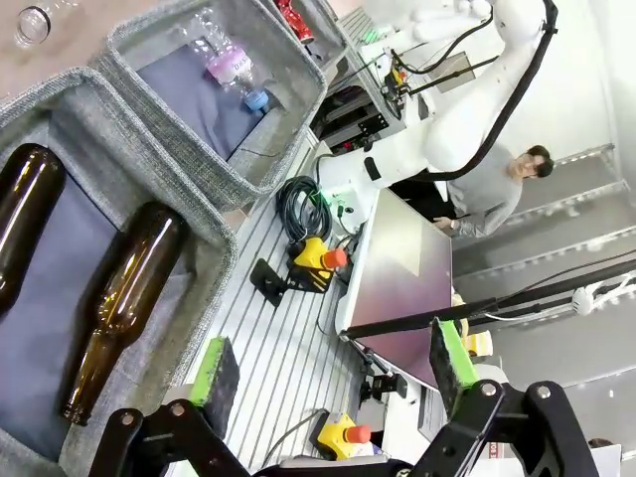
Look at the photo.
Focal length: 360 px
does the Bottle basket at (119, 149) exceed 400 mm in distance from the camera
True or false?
false
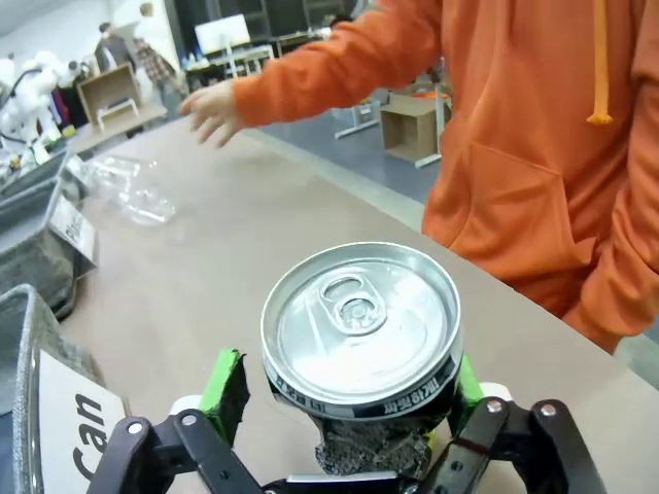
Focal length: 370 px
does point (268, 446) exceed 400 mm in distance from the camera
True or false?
false
